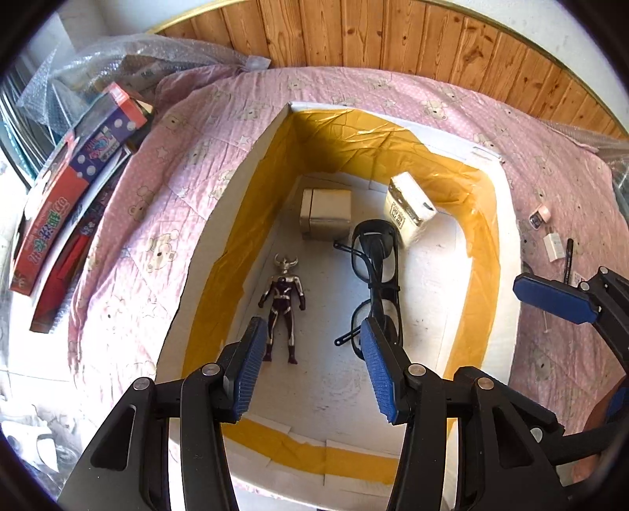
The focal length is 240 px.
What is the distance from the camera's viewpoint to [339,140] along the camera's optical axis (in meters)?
0.238

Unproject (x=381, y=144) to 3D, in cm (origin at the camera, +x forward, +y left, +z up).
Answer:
(22.4, -7.3, 12.1)

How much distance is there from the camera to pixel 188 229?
306 mm

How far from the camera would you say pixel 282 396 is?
0.720 ft

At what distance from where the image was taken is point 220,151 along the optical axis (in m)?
0.358

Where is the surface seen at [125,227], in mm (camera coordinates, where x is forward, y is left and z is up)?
(301, 296, 53)

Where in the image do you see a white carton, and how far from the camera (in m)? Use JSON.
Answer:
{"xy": [409, 212], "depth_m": 0.216}

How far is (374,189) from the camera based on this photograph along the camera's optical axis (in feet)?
0.968

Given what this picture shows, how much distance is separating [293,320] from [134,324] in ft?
0.744

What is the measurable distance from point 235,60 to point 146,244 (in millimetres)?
507

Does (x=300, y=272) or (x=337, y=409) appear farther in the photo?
(x=300, y=272)

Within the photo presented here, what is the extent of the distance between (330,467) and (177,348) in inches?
5.88

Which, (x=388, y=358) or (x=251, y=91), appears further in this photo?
(x=251, y=91)

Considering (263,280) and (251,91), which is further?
(251,91)

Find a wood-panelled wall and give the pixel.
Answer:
(393, 39)

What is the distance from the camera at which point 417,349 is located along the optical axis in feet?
0.744

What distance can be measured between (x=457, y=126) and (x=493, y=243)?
1.015 ft

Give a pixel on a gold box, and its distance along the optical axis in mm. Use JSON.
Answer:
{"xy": [325, 212], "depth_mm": 240}

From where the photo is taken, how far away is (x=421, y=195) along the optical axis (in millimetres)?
206

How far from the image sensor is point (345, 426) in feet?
0.669
